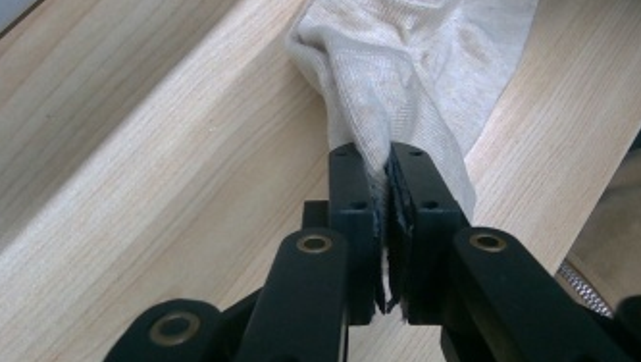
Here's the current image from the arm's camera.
Looking at the point at (366, 255) and the point at (520, 145), what sits nearer the lens is the point at (366, 255).
The actual distance between the point at (520, 145) and the point at (437, 214) is close to 129 millimeters.
Checking the point at (536, 287) against the point at (2, 122), the one with less depth is the point at (536, 287).
The distance of the point at (2, 122) from the point at (536, 287) is about 159 millimeters.
Relative to the camera, the point at (437, 214) sits at a depth of 77 millimeters.
Looking through the camera, the point at (303, 339) is about 55 millimeters away.
Measured from the camera, the point at (430, 85) is 168 millimeters away.
The straight-line distance between the point at (430, 85) and the point at (303, 339) is 136 millimeters.
